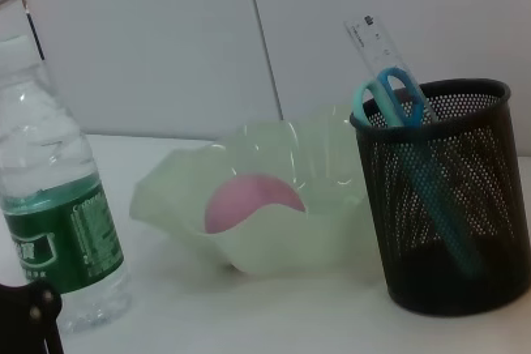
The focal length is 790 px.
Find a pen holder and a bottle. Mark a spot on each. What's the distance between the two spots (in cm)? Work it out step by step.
Pen holder: at (444, 195), depth: about 39.4 cm
Bottle: at (55, 184), depth: about 46.3 cm
Offset in the image plane: about 21.4 cm
Depth offset = 46.3 - 39.4 = 6.9 cm
Total distance = sqrt(offset in the image plane^2 + depth offset^2) = sqrt(21.4^2 + 6.9^2) = 22.5 cm
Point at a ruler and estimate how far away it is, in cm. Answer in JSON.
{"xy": [373, 43], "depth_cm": 44.4}
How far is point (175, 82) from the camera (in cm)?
85.5
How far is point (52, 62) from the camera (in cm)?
99.8
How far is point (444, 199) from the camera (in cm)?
39.4
